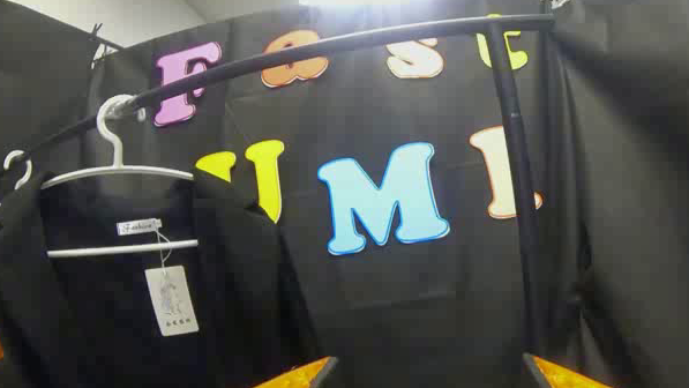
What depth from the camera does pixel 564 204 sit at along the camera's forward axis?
0.874 metres

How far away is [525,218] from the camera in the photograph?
0.825 feet

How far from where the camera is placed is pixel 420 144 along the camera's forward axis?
99.9 cm

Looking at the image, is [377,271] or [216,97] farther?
[216,97]

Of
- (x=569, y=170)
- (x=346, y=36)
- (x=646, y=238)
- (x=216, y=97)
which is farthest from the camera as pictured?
(x=216, y=97)

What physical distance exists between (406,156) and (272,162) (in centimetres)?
39.0

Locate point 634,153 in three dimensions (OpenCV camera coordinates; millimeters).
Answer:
(667, -120, 668)

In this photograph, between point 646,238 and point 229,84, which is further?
point 229,84

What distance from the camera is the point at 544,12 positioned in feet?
3.628

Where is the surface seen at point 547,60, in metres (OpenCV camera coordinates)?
(0.624, -0.502, 0.988)

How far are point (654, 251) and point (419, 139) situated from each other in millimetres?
697

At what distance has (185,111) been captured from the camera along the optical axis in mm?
1152

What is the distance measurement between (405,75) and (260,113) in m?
0.466

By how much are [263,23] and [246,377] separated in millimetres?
1258

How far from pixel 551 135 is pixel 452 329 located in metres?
0.683

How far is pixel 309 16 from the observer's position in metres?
1.197

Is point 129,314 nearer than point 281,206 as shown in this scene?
Yes

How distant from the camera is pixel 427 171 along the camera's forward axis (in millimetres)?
978

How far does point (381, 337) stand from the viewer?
891 millimetres

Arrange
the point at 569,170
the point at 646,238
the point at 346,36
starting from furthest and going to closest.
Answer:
the point at 569,170
the point at 646,238
the point at 346,36

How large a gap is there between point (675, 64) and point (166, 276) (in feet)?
3.362

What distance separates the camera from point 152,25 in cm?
229.0

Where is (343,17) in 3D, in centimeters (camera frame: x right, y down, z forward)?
(-3.8, -70.5, 118.6)
